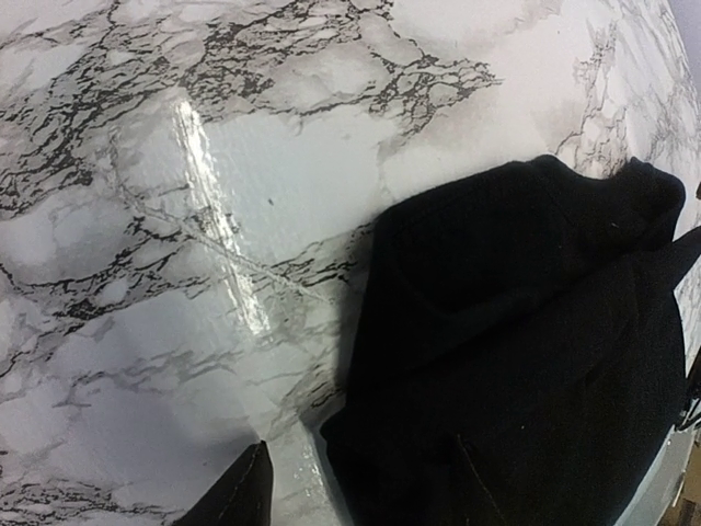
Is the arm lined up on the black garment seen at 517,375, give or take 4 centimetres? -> Nope
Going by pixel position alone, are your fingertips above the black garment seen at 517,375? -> Nope
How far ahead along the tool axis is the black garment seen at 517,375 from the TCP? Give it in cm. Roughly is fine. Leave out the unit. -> 3
